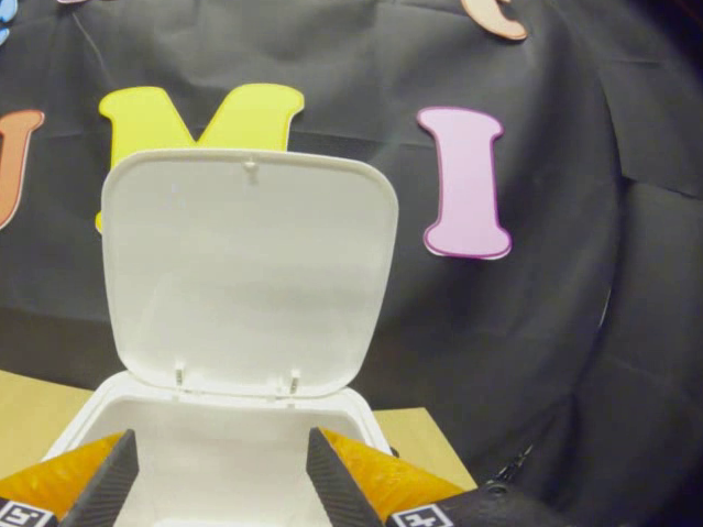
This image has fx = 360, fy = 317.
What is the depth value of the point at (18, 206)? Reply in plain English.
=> The depth is 403 mm.
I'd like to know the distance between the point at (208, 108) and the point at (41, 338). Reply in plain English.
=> Approximately 575 mm.
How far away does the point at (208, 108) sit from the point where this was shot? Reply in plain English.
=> Estimated at 477 mm.
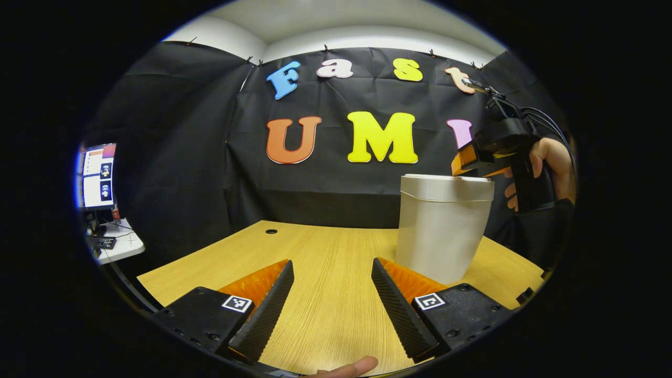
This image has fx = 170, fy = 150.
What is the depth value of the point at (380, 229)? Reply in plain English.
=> The depth is 679 mm.
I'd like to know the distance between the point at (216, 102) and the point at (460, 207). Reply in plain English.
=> Approximately 1162 mm.
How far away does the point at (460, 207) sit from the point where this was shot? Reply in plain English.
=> Estimated at 234 mm.
